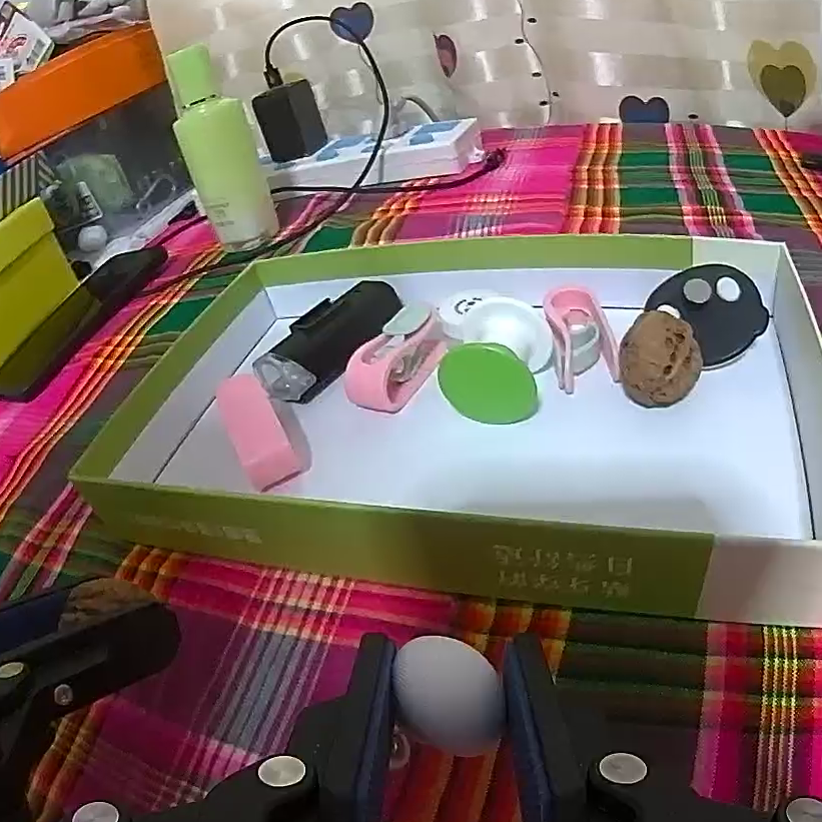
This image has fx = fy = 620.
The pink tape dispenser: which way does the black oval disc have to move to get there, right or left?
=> left
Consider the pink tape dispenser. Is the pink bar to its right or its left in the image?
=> left
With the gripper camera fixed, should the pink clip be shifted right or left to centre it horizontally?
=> left
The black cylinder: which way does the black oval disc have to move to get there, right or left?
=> left
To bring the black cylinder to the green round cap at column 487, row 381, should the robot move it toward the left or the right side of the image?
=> right
